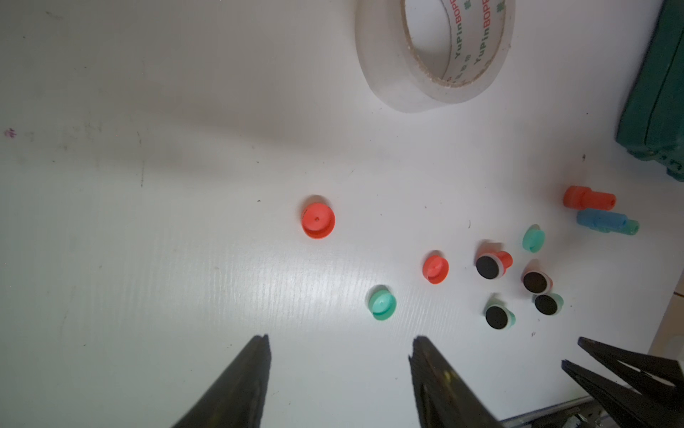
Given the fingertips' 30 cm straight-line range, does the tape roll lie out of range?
No.
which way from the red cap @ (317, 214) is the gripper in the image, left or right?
Right.
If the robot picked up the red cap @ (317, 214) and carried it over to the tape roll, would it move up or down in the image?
Up.
